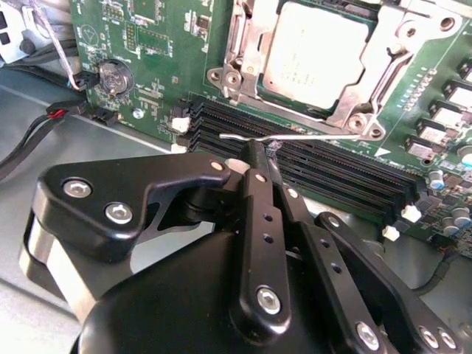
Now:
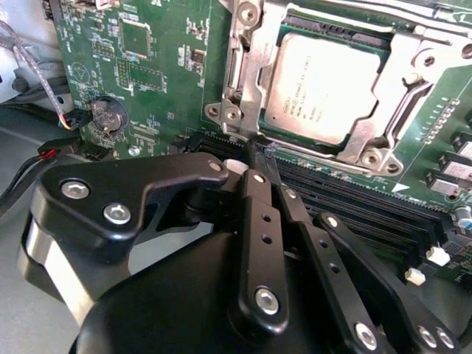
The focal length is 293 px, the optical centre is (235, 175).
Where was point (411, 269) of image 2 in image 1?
[387, 227]
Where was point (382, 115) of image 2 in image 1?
[368, 82]
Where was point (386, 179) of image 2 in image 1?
[370, 144]
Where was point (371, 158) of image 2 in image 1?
[357, 122]
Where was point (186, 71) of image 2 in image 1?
[192, 36]
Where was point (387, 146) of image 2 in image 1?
[371, 111]
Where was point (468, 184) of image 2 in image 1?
[441, 148]
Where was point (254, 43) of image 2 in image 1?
[256, 10]
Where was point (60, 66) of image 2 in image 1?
[68, 29]
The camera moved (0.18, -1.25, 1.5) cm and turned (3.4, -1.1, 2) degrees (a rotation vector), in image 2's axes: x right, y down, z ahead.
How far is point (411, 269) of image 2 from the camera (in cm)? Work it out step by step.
Match in image 1: (387, 227)
Lens distortion: small
Corrected for the turn = (387, 227) rotated by (-3.4, 1.1, -2) degrees = (398, 240)
Disparity in y = 240 - 269 = -29 px
Pixels from centre = 240 - 175 = 65 px
Depth = (focal length × move down - pixels from centre × move ahead) / disparity = (293 × (-1.25) - 65 × 1.5) / (-29) = (-366.25 - 97.5) / (-29) = -463.75 / (-29) = 16.0 cm
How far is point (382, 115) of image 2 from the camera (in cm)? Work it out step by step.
Match in image 1: (368, 82)
Lens distortion: small
Corrected for the turn = (368, 82) rotated by (-3.4, 1.1, -2) degrees = (369, 95)
Disparity in y = 95 - 115 = -20 px
Pixels from centre = 95 - 175 = -80 px
Depth = (focal length × move down - pixels from centre × move ahead) / disparity = (293 × (-1.25) - (-80) × 1.5) / (-20) = (-366.25 - (-120)) / (-20) = -246.25 / (-20) = 12.3 cm
